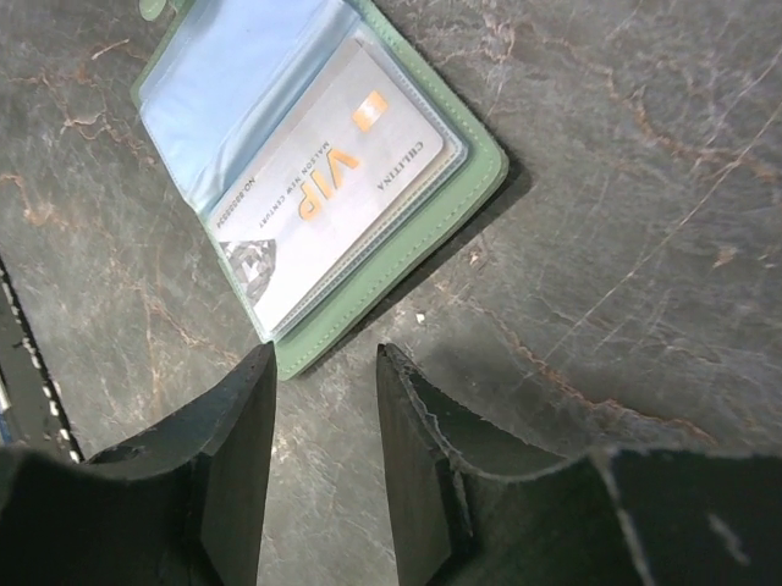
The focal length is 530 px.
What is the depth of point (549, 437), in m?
0.137
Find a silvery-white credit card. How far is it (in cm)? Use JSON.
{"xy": [353, 145], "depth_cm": 16.2}
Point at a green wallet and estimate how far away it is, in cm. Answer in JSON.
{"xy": [435, 220], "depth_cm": 14.8}
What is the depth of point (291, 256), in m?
0.176
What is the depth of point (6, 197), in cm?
33.4
